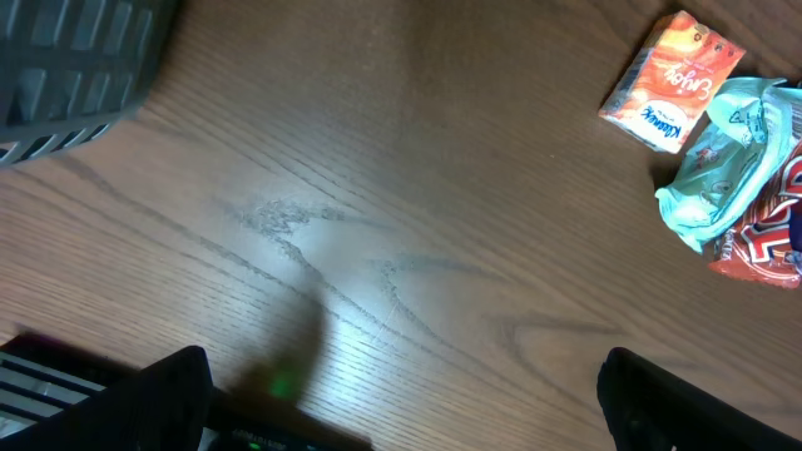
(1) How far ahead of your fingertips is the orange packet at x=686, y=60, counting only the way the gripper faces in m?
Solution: 0.201 meters.
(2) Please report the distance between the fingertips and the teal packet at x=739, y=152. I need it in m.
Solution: 0.295 meters.
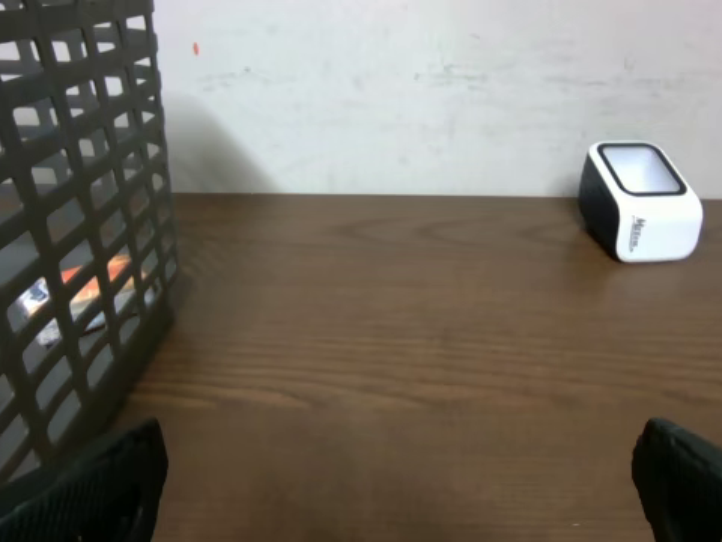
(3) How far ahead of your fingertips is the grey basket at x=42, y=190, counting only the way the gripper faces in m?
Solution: 0.131 meters.
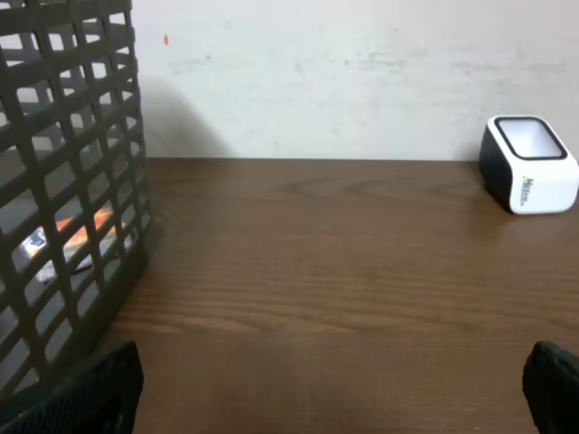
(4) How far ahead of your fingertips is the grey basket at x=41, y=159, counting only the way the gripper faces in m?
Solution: 0.128 meters.
